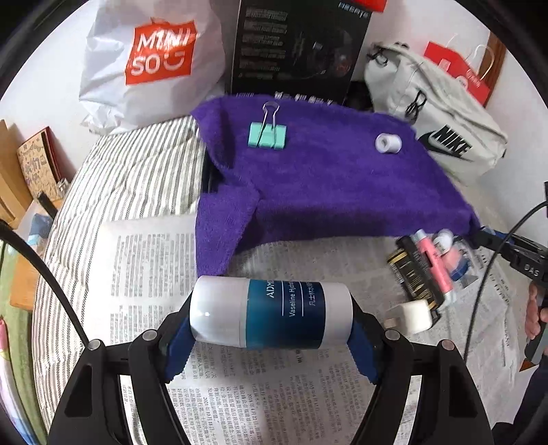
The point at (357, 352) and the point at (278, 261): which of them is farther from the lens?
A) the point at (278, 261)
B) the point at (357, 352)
A
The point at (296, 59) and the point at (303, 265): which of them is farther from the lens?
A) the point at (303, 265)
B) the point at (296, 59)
B
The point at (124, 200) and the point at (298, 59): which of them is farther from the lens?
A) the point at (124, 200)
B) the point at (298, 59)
B
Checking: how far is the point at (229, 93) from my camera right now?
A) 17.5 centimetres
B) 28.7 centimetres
B
